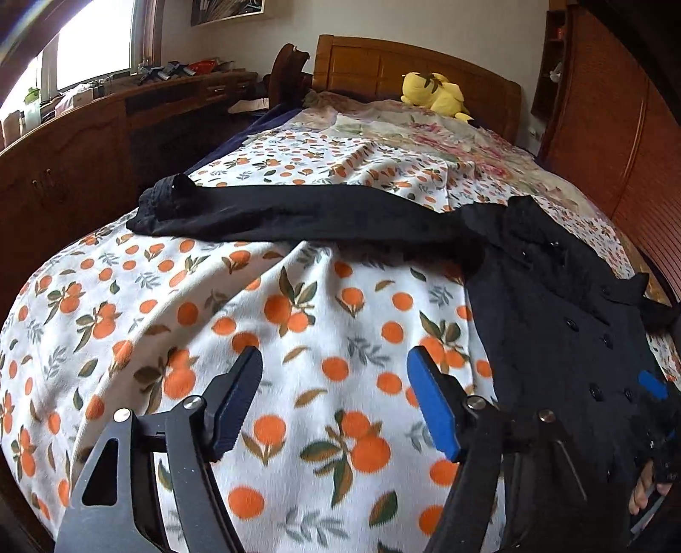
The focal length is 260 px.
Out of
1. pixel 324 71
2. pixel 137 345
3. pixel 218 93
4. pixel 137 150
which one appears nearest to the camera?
pixel 137 345

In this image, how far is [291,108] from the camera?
34.93 inches

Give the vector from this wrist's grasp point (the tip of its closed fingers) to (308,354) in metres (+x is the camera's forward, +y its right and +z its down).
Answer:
(0.042, -0.017, 0.011)

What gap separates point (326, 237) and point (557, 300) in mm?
275

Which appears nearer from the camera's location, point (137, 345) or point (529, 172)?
point (137, 345)

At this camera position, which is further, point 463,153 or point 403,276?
point 463,153

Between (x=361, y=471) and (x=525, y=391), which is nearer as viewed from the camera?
(x=361, y=471)

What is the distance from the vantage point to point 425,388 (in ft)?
0.30

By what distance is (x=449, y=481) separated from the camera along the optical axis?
109 millimetres

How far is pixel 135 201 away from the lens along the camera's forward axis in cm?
68.9

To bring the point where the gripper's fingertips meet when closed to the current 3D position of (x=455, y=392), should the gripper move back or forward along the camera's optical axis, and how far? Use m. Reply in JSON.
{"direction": "back", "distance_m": 0.053}

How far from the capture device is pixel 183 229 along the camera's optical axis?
9.99 inches

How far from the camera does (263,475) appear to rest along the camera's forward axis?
10.7 centimetres

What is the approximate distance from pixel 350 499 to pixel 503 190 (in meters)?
0.67

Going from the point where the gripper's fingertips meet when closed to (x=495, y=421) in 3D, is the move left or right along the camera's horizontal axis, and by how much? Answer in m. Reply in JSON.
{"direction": "right", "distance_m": 0.048}

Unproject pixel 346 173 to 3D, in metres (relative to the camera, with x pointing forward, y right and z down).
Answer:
(0.403, 0.020, -0.184)

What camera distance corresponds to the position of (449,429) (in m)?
0.07

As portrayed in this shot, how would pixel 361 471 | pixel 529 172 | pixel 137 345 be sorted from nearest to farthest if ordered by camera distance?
pixel 361 471, pixel 137 345, pixel 529 172

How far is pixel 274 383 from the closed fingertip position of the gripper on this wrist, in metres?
0.05

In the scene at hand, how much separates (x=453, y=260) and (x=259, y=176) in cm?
31.3

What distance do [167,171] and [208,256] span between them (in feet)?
3.05

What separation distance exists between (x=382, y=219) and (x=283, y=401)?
7.55 inches

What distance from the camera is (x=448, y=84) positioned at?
101.3cm

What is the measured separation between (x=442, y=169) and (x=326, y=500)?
0.55 metres

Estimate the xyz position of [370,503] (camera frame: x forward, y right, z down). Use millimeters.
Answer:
(101, 19, 113)

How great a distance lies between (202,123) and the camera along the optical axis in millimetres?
958

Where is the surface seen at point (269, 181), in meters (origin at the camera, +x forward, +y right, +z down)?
(0.372, -0.098, -0.159)
